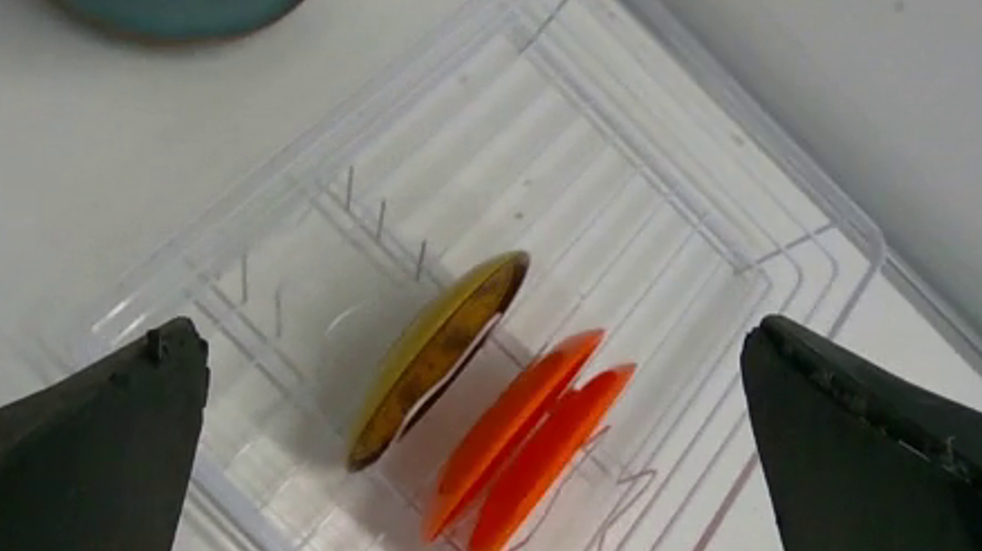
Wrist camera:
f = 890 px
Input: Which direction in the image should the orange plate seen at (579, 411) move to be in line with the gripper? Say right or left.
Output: left
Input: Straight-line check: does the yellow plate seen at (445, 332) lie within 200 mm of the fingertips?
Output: no
